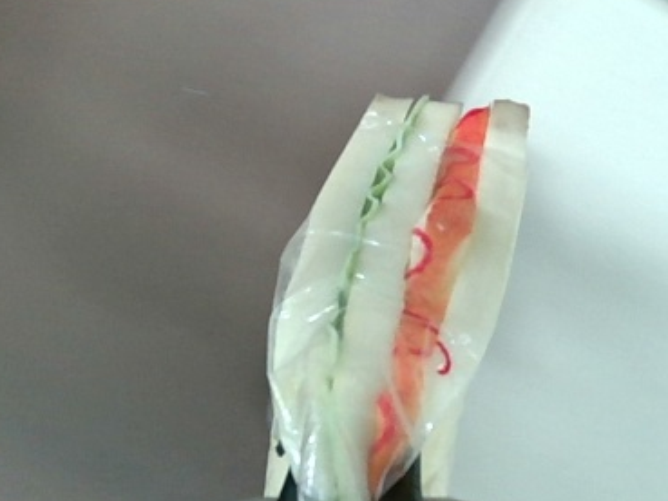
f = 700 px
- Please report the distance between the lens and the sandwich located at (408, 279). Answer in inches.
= 5.9
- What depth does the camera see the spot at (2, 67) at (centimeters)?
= 31.6
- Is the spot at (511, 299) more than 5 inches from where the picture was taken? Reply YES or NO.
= YES
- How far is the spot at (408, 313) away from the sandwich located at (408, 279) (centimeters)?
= 0.8
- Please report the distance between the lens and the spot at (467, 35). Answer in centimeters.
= 27.7
